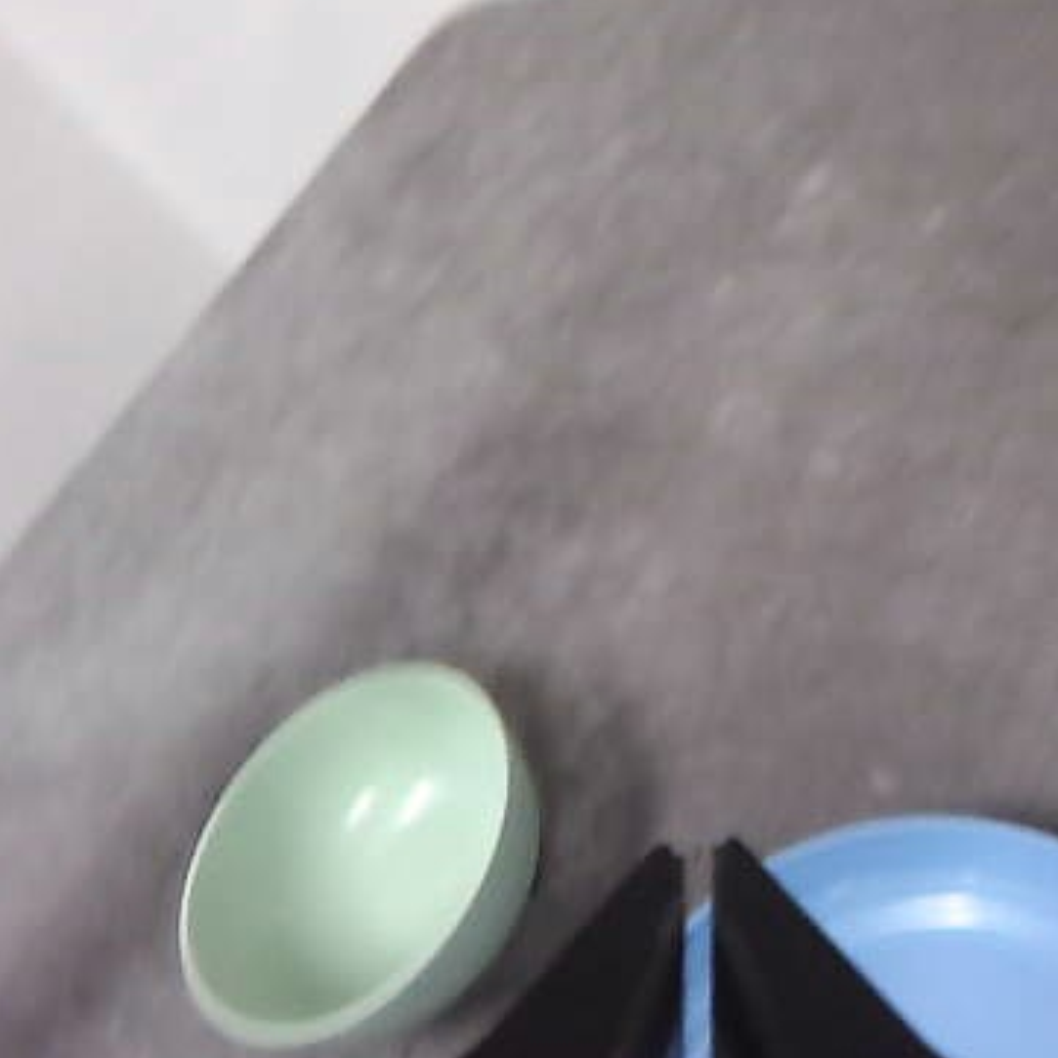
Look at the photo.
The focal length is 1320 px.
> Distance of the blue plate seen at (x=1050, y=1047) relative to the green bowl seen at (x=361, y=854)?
27.2 cm
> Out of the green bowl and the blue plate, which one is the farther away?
the green bowl
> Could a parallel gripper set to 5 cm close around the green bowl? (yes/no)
no
